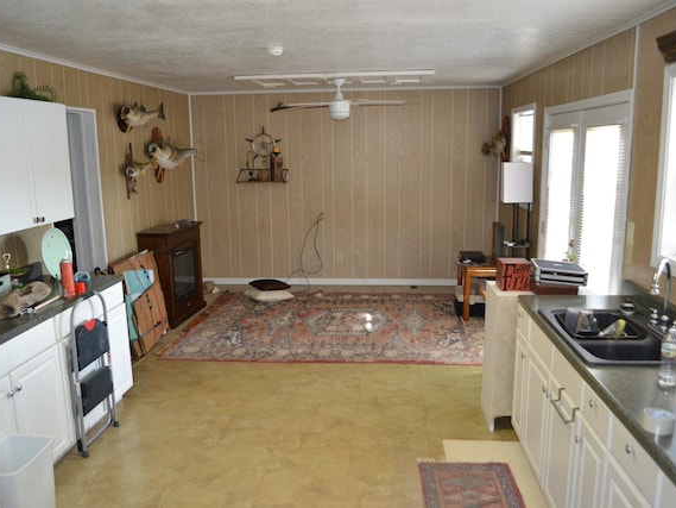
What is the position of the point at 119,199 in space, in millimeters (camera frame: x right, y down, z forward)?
(-1985, -496, 5149)

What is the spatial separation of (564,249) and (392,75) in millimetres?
2048

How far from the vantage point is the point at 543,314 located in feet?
9.45

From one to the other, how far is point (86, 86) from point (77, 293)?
2044 millimetres

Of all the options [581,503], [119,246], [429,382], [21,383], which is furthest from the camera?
[119,246]

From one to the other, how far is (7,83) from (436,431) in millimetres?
3529

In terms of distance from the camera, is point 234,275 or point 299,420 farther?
point 234,275

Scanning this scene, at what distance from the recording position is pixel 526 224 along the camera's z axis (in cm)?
531

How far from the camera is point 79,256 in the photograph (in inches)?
188

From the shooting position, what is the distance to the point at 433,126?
6.77 m

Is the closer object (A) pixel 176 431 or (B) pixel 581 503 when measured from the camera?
(B) pixel 581 503

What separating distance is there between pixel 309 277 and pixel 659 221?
4.76 m

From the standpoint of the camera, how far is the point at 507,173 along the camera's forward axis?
501 centimetres

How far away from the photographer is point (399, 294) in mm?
6714

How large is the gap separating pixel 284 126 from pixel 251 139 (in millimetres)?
441

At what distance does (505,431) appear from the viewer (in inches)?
139

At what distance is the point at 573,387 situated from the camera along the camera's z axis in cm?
235

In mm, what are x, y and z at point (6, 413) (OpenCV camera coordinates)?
(-1610, 773, 2748)

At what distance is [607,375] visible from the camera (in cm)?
215

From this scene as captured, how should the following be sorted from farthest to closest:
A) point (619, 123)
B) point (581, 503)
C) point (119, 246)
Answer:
point (119, 246) > point (619, 123) > point (581, 503)

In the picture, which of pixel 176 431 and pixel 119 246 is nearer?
pixel 176 431

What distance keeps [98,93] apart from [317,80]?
2.13 metres

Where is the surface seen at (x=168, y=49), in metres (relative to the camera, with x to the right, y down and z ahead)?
(-1.17, -1.41, 3.91)
